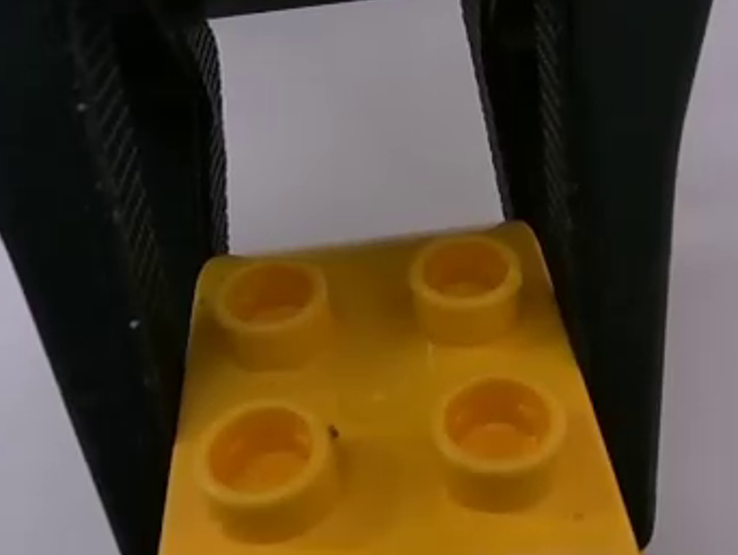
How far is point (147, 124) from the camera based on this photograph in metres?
0.102

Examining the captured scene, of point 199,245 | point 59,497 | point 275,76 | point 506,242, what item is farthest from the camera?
point 275,76

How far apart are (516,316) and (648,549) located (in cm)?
5.8

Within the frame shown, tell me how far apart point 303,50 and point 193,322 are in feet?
0.583

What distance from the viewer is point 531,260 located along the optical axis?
81mm

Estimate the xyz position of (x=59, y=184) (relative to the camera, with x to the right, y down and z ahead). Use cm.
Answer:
(-2.3, -0.7, 6.5)

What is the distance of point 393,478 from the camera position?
66mm

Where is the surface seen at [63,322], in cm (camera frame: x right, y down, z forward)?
(-2.4, 0.4, 6.8)

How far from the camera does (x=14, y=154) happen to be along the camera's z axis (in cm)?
6.5

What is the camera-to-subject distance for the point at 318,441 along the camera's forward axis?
0.065 metres

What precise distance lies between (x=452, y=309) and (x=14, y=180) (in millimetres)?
36

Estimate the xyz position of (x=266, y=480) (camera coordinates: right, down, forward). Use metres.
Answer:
(-0.008, 0.016, 0.067)

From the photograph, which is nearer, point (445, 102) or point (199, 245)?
point (199, 245)

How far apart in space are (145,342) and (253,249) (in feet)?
0.361

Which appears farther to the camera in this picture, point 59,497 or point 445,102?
point 445,102

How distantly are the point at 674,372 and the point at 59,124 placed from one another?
0.357 ft

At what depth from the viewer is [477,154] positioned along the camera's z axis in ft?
0.641

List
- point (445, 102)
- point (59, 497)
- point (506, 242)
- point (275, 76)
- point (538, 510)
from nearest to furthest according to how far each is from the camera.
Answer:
point (538, 510)
point (506, 242)
point (59, 497)
point (445, 102)
point (275, 76)

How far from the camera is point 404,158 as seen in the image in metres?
0.197

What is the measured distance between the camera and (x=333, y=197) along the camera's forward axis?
7.45 inches

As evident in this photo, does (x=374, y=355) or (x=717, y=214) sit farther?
(x=717, y=214)

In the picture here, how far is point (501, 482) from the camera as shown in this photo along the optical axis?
0.062 metres
